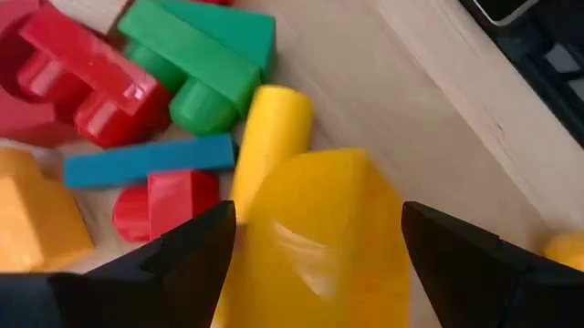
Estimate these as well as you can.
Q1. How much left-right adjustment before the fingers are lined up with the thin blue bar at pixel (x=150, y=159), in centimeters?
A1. 7.2 left

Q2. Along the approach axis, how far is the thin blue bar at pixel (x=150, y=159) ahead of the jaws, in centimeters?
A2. 2.2

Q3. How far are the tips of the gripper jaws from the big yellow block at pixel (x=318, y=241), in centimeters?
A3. 2.1

